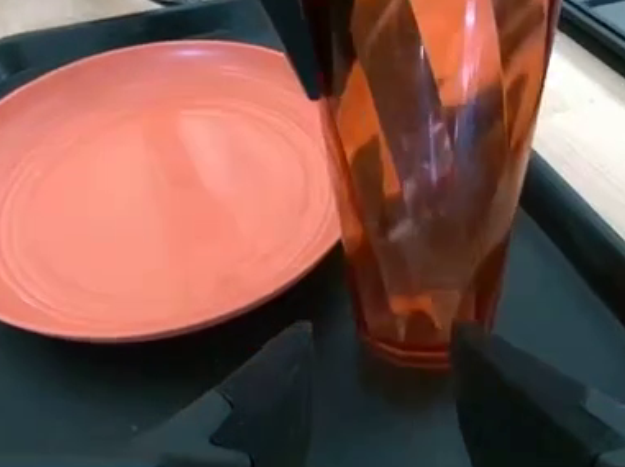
Input: do i go right to grab the plate near x=132, y=213?
Output: No.
